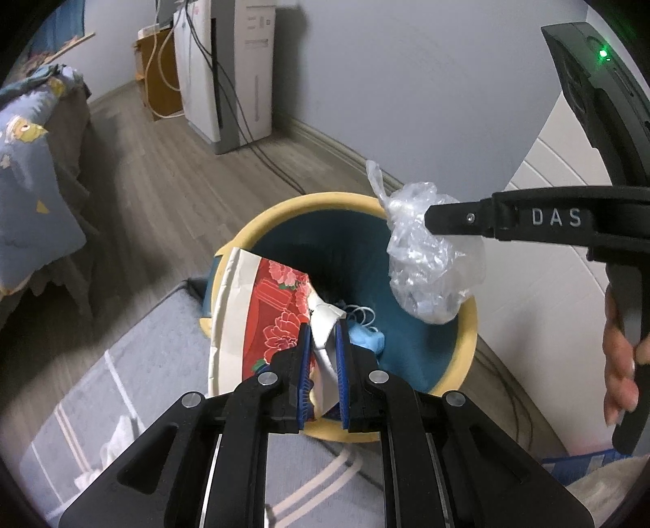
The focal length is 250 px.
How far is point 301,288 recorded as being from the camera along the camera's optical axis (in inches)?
5.53

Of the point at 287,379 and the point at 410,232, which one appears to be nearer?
the point at 287,379

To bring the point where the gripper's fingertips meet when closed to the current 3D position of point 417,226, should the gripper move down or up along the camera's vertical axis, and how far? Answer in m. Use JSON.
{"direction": "up", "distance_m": 0.061}

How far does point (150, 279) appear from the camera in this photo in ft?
1.562

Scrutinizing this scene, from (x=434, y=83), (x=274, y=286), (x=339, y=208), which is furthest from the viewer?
(x=434, y=83)

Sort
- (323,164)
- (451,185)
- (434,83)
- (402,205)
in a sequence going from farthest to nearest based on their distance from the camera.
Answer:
1. (323,164)
2. (451,185)
3. (434,83)
4. (402,205)

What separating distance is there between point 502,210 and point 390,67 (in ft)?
1.901

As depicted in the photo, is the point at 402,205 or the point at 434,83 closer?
the point at 402,205

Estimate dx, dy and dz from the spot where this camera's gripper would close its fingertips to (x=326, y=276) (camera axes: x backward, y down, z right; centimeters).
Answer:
(-26.6, -2.2, 0.3)

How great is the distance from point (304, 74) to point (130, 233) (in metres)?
0.708

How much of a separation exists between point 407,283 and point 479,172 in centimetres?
46.0

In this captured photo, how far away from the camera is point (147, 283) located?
0.469 metres

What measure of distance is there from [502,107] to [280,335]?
0.534m

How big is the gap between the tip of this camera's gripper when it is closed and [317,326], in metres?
0.018

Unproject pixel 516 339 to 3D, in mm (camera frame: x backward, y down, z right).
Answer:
(-399, 150, 403)

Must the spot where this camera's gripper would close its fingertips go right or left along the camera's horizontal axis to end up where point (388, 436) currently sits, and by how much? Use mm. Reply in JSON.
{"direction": "right", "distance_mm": 18}

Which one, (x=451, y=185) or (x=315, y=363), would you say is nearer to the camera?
(x=315, y=363)

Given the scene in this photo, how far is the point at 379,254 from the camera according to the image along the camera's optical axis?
0.338 metres

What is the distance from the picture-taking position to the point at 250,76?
590 millimetres

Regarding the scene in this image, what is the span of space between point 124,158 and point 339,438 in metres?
1.191

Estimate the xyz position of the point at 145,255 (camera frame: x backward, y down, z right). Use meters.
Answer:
(-0.507, -0.033, -0.451)

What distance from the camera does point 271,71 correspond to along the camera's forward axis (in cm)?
62.3

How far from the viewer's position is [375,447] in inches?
7.07

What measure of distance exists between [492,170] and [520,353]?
402mm

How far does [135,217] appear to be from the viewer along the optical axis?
22.22 inches

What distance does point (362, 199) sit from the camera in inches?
11.36

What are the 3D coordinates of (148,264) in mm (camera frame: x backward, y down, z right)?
(-495, -10, -429)
